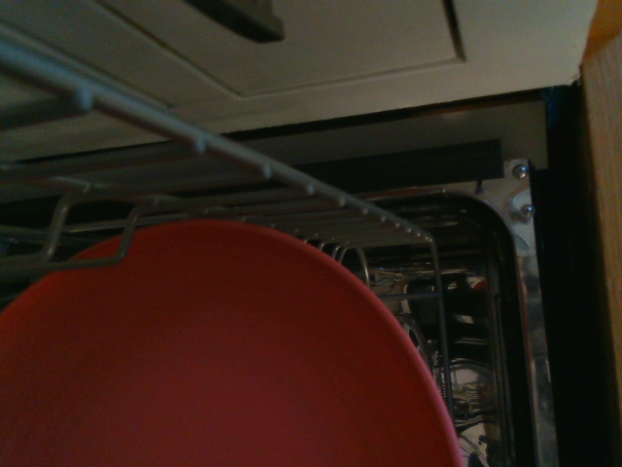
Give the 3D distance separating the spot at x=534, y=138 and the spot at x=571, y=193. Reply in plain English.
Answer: 4.2 centimetres
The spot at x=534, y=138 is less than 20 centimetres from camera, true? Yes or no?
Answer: No.
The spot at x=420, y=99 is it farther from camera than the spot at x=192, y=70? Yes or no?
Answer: Yes.
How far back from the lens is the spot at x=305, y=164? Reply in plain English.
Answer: Depth: 40.2 centimetres.
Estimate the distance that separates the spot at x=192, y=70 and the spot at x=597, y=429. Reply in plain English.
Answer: About 31.2 centimetres, straight-line.
